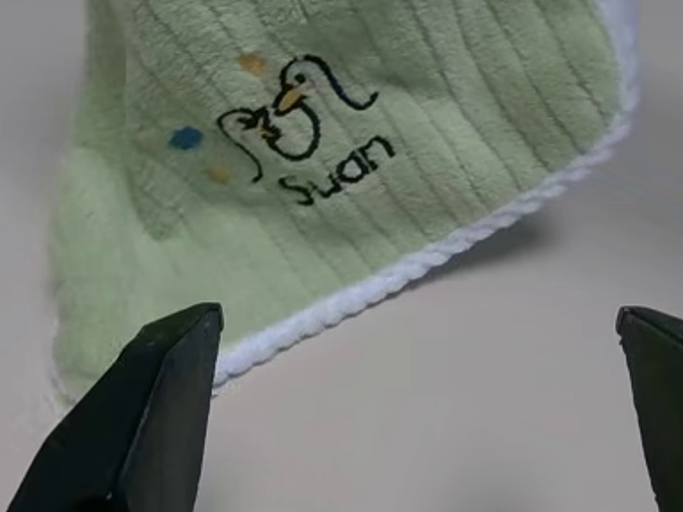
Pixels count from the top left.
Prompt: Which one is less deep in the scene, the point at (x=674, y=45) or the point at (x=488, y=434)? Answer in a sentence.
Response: From the camera's viewpoint, the closer of the point at (x=674, y=45) and the point at (x=488, y=434) is the point at (x=488, y=434).

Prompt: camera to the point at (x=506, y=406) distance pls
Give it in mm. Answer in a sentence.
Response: The picture puts the point at (x=506, y=406) at a depth of 190 mm.

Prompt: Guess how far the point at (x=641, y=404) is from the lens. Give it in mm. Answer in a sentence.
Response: In this image, the depth of the point at (x=641, y=404) is roughly 106 mm.

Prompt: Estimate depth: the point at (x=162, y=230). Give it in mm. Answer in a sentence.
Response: The distance from the camera to the point at (x=162, y=230) is 239 mm.

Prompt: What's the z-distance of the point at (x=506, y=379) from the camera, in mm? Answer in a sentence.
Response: Looking through the camera, the point at (x=506, y=379) is about 198 mm away.

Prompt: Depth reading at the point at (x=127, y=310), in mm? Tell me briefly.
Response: The camera depth at the point at (x=127, y=310) is 217 mm.

